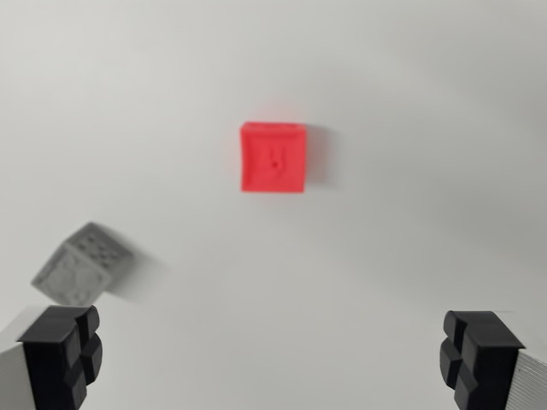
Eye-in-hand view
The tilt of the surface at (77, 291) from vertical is 86 degrees.
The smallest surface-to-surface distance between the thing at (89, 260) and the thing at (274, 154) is 14cm.
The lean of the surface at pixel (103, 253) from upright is 0 degrees.
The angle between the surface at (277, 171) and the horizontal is 11 degrees.
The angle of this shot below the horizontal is 74 degrees.
